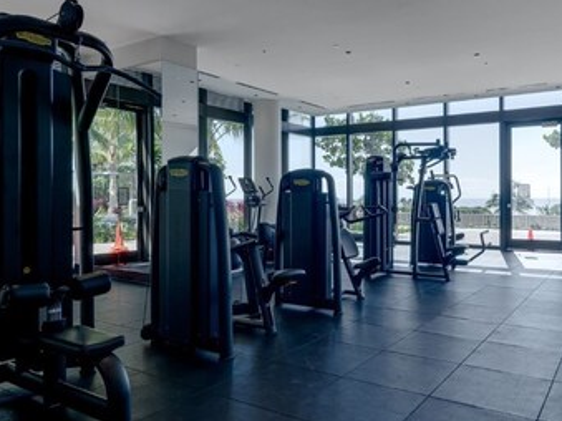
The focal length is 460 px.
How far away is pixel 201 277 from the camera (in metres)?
3.54

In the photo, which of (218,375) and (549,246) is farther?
(549,246)

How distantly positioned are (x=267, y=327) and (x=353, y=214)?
113 inches

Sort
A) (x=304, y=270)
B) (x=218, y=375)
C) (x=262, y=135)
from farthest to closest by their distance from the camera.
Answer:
(x=262, y=135) → (x=304, y=270) → (x=218, y=375)

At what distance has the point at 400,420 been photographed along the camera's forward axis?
2.41 meters

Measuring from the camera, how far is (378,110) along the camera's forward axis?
35.6ft

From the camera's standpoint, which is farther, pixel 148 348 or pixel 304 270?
pixel 304 270

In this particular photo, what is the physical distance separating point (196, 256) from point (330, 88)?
647cm

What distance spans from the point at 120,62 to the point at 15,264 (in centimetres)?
517

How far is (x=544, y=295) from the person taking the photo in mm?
4996

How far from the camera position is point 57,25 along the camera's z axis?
285 centimetres

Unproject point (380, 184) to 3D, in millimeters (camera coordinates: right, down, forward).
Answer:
(1558, -399, 6822)

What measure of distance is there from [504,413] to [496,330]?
160 cm

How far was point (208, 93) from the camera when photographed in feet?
31.8

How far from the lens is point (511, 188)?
351 inches

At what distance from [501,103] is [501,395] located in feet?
26.4

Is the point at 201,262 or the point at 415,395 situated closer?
the point at 415,395

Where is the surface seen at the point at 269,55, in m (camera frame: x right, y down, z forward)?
(-0.13, -2.46, 7.25)

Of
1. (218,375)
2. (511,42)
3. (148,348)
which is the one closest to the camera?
(218,375)

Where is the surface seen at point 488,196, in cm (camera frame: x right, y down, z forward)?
(450, -31, 925)

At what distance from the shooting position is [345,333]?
398 cm

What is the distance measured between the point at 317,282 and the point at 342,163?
7.29 meters

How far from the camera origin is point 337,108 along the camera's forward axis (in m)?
11.1
